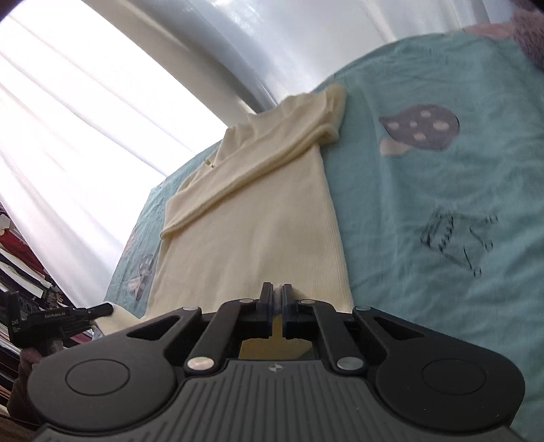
Input: In the actual world, the spot at pixel <227, 169> is how far from the crown drawing at <456, 238>?
Output: 39.4 centimeters
Input: Tell me the distance from the viewpoint to the sweater at <258, 217>.
Output: 30.4 centimeters
Input: Give the depth of the crown drawing at <456, 238> relative to the camera.
Output: 14.0 centimeters
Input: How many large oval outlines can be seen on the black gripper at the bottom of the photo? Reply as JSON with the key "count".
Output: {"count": 2}
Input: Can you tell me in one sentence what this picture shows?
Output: A cream garment lies on a patterned blue-green cloth, with a black gripper in the foreground and another dark gripper at the left edge.
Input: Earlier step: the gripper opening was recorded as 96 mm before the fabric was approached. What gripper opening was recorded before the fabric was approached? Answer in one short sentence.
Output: The recorded gripper opening was 96 mm.
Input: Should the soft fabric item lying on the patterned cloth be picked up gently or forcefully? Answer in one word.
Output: Gently
Input: distance from camera to the spot at pixel <317, 149>?
Output: 30.2 centimeters
